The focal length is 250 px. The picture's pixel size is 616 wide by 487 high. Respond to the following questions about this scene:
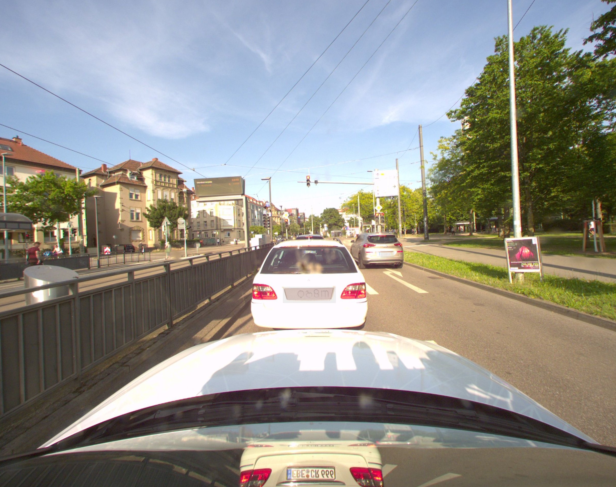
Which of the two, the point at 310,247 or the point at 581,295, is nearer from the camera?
the point at 310,247

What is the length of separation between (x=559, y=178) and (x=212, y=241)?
249 ft

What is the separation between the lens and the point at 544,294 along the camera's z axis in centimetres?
528

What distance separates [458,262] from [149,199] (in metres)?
52.8

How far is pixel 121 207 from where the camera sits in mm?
44193

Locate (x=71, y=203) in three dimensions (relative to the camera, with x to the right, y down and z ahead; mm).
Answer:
(-28223, -4707, 29732)

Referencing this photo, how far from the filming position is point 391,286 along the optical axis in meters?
7.36

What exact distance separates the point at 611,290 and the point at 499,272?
2886 mm

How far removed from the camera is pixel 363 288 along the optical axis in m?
3.64

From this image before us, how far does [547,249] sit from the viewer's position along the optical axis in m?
13.2

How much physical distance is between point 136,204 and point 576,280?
56426 mm

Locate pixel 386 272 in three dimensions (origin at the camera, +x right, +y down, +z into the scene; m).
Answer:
(3.16, 1.13, 10.05)

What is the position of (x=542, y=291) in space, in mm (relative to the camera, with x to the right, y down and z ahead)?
(5165, 1050, 5492)

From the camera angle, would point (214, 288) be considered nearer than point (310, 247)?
No

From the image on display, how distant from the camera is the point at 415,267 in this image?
11.1 m

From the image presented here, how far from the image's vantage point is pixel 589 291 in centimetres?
521

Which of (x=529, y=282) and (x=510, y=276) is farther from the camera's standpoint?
(x=510, y=276)

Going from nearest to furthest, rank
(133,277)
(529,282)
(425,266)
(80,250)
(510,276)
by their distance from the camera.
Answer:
(133,277)
(529,282)
(510,276)
(425,266)
(80,250)

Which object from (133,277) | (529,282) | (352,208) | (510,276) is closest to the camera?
(133,277)

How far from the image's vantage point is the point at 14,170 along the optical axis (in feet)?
108

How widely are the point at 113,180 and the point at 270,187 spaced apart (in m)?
44.6

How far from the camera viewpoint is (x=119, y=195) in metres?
43.9

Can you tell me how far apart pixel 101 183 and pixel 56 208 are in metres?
18.6
